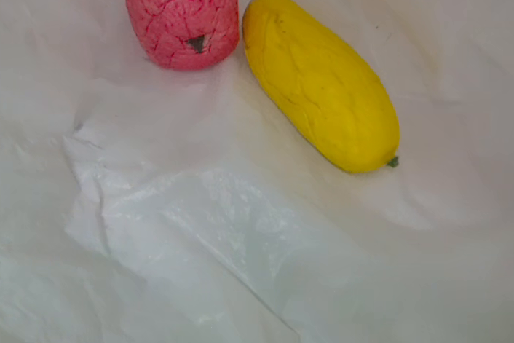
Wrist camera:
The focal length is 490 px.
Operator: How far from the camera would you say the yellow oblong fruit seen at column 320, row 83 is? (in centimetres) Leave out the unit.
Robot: 24.9
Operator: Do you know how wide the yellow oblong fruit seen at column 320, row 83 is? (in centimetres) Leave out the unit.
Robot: 4.8
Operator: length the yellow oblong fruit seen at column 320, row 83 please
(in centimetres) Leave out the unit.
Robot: 11.0
